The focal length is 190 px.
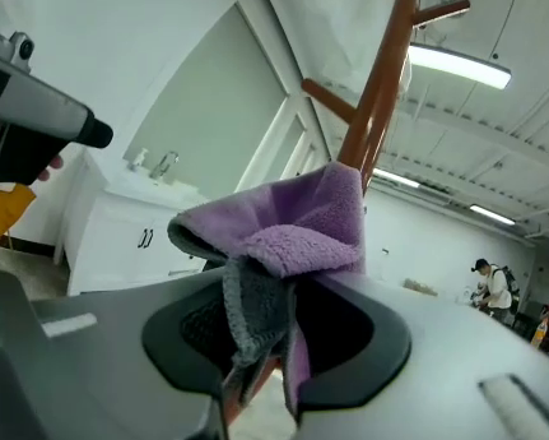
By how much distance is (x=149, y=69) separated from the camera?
859mm

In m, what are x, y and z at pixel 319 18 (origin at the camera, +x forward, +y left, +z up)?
(1.200, -0.443, 1.941)

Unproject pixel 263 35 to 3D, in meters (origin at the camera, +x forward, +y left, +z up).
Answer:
(1.352, 0.133, 1.816)

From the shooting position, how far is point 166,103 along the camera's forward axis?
3.655 ft

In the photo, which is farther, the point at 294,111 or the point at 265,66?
the point at 294,111

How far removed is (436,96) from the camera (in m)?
1.463

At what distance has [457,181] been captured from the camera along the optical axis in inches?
107.32

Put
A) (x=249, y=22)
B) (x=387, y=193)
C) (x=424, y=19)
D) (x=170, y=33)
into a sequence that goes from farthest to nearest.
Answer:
(x=387, y=193) > (x=249, y=22) > (x=170, y=33) > (x=424, y=19)

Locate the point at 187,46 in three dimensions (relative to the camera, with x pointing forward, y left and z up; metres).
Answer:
(0.944, 0.649, 1.190)

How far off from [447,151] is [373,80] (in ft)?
11.416

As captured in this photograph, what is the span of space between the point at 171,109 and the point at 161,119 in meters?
0.112

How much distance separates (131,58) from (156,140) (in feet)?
1.966

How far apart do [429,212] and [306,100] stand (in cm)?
384.5

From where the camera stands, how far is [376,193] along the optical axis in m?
4.406

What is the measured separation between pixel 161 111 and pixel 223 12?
97.9 cm

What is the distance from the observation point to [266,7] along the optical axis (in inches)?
45.84

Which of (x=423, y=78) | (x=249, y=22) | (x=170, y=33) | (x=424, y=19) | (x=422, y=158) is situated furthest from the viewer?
(x=422, y=158)

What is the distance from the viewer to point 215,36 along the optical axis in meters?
1.077

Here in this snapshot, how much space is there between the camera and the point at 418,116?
1.730m

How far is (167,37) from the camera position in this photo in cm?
80.4

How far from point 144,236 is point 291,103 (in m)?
2.444

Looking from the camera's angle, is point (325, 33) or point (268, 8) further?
point (325, 33)

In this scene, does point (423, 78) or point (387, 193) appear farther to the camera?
point (387, 193)
